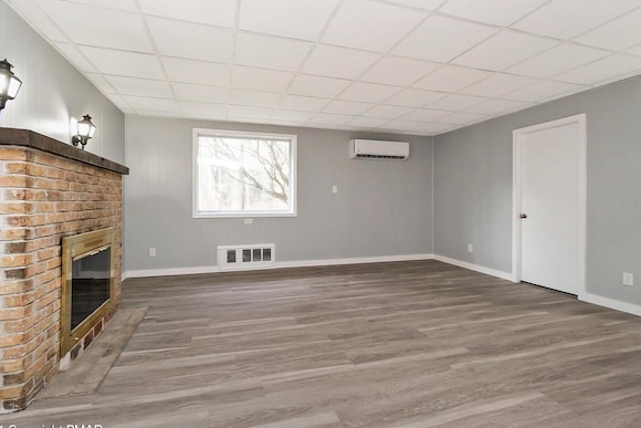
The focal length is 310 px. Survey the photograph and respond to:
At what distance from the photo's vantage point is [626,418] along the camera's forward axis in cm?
162

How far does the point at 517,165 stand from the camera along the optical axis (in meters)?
4.43

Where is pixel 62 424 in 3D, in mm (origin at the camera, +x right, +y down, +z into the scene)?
(-1294, 1053, 1533)

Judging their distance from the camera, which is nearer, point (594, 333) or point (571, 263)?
point (594, 333)

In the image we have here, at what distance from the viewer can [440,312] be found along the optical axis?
10.4ft

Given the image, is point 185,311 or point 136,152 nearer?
point 185,311

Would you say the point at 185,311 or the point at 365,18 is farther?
the point at 185,311

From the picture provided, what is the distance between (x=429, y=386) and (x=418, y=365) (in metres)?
0.25

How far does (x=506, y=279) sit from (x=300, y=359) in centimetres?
374

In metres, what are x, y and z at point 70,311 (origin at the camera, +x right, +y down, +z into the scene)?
(-1.71, 0.67, 2.09)

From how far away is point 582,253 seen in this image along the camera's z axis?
364cm

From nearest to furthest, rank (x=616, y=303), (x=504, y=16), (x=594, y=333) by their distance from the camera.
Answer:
(x=504, y=16) → (x=594, y=333) → (x=616, y=303)

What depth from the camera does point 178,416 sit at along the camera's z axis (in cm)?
159

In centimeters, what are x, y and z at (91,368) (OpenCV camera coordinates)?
(-153, 103, 204)

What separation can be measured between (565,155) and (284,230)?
13.2ft

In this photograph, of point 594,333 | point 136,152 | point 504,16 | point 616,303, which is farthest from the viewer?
point 136,152

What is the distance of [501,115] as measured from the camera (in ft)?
15.2

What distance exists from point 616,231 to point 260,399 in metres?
3.95

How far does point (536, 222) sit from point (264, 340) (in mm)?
3905

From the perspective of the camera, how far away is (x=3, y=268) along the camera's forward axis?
1.60 m

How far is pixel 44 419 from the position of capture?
1561 millimetres

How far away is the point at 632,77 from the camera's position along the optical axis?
126 inches

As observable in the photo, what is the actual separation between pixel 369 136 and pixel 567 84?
2.93 meters
